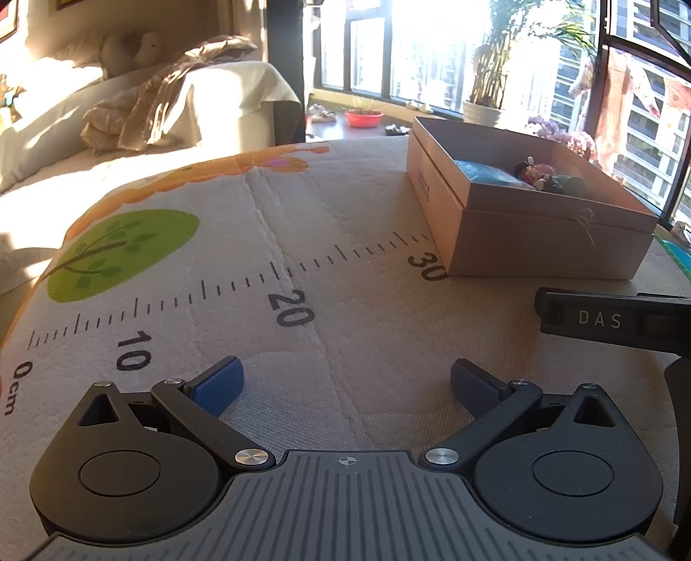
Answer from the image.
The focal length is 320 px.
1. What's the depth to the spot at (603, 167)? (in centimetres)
approximately 147.2 cm
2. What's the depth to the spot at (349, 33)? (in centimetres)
approximately 282.1 cm
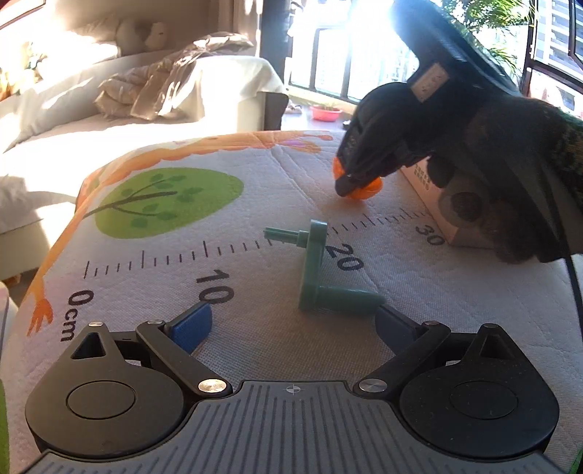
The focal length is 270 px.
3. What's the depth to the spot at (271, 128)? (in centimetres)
approximately 95.8 cm
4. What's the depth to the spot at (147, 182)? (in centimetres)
approximately 28.0 cm
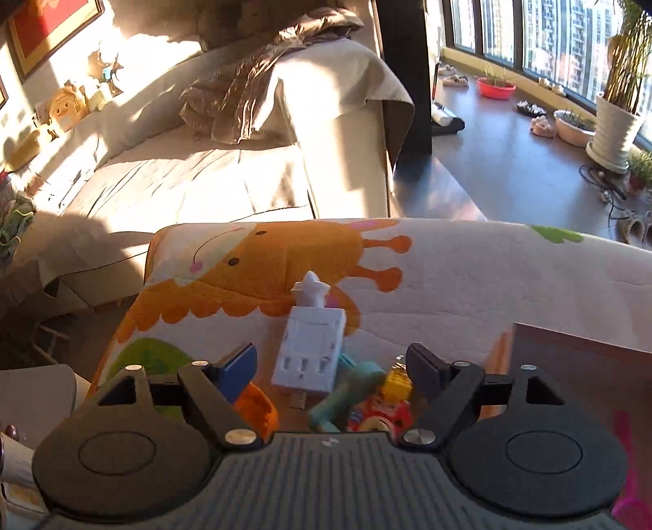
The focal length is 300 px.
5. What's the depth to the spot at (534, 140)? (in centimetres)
approximately 143.3 cm
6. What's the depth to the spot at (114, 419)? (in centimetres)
approximately 5.0 cm
